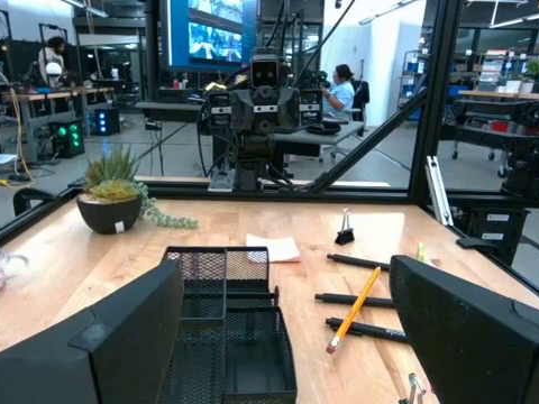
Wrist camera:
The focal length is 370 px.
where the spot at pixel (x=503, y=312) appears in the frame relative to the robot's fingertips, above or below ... below
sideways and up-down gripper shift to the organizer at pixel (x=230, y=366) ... 2.8 centimetres to the left; 18.8 centimetres down
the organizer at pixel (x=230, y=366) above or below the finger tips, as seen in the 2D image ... below
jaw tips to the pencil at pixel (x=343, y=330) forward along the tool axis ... 19.7 centimetres
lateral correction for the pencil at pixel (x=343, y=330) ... 8.1 centimetres to the right
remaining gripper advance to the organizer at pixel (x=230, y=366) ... 15.7 centimetres
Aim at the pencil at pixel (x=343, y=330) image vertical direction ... down
